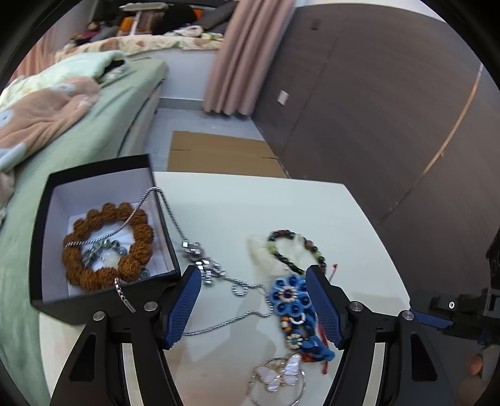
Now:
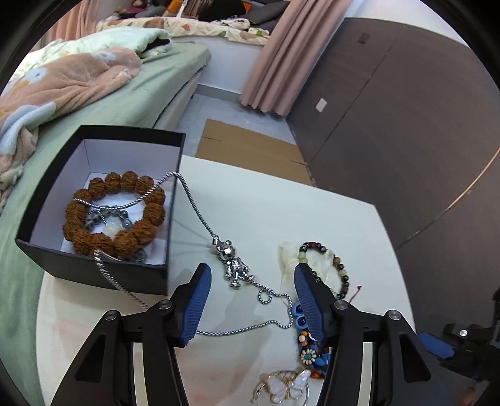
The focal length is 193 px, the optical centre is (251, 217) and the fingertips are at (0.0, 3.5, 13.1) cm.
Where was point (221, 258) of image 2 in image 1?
[192, 260]
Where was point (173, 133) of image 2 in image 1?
[138, 156]
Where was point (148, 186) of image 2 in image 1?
[129, 211]
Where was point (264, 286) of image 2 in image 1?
[237, 279]
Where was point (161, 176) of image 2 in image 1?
[139, 198]
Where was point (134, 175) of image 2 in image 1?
[112, 205]
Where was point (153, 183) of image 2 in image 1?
[132, 207]
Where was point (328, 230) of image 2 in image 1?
[302, 216]
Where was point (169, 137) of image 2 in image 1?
[135, 161]
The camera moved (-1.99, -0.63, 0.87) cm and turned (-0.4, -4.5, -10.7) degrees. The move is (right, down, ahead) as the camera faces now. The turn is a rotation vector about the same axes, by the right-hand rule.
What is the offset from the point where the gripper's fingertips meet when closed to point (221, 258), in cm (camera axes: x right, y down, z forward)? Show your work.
Same point in image 1: (192, 260)
Lens distortion: too large to triangulate
Depth by eye ~ 15.5 cm
Right of the camera = (x - centre x) * depth / focal length = (221 - 251) * 15.5 / 193 = -2.4 cm
Down from the camera = (y - centre y) * depth / focal length = (258 - 217) * 15.5 / 193 = 3.3 cm
From the fingertips = (right, down, depth) - fingertips = (-2.4, 3.3, 15.5) - (0.0, 3.5, 13.1) = (-2.4, -0.2, 2.4) cm
Between the fingers? no
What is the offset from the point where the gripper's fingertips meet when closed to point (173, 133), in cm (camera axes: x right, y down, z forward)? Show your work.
Same point in image 1: (138, 156)
Lens distortion: too large to triangulate
Depth by eye ~ 13.6 cm
Right of the camera ~ -6.3 cm
Down from the camera ~ -6.8 cm
From the fingertips = (right, down, depth) - fingertips = (-6.3, -6.8, 13.6) - (0.0, 3.5, 13.1) = (-6.3, -10.3, 0.5) cm
Between the fingers? no
